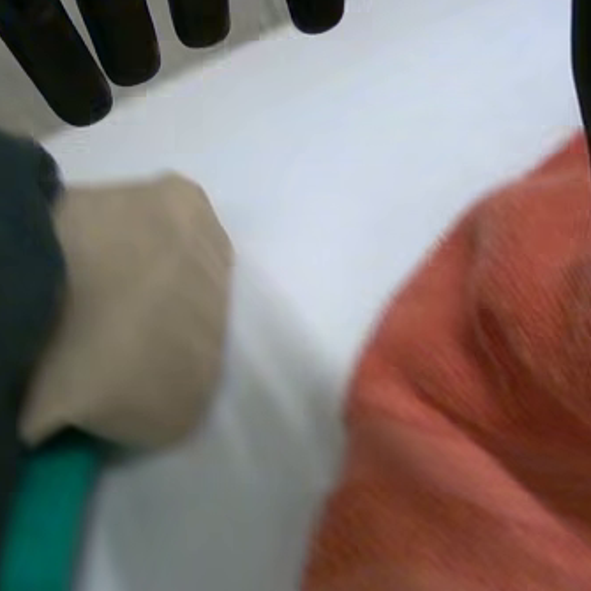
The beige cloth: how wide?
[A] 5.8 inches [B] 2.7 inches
[B]

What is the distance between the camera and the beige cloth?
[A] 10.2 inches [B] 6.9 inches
[A]

